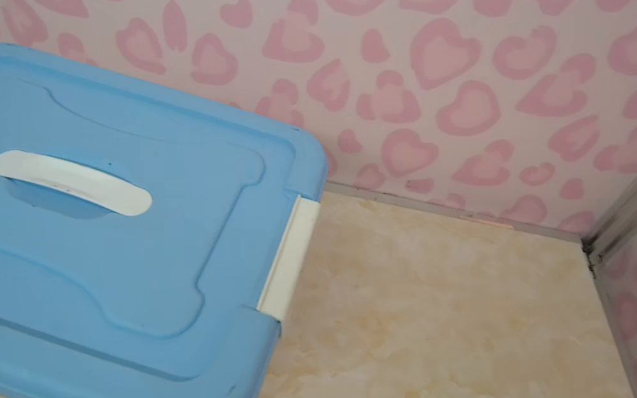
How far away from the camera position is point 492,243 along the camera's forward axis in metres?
0.563

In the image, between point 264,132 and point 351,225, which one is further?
point 351,225

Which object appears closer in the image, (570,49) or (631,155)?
(570,49)

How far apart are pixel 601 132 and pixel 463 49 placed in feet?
0.642

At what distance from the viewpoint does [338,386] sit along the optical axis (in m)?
0.406

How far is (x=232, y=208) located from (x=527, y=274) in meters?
0.408

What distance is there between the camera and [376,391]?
1.345 ft

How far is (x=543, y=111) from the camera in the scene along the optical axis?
1.668 ft

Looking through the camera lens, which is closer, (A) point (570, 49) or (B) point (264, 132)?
(B) point (264, 132)

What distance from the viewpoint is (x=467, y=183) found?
0.590 m

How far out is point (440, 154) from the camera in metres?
0.564

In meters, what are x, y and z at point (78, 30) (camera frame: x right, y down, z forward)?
(-0.290, -0.189, 0.508)

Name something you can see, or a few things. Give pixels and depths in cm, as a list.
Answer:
- box lid [13, 227]: 25.6 cm

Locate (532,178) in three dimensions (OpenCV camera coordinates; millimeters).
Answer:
(278, -24, 571)

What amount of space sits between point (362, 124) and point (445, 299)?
0.223 m

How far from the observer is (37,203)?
0.891 feet

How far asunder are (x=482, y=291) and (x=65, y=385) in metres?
0.441

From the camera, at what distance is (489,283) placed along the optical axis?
0.520 metres
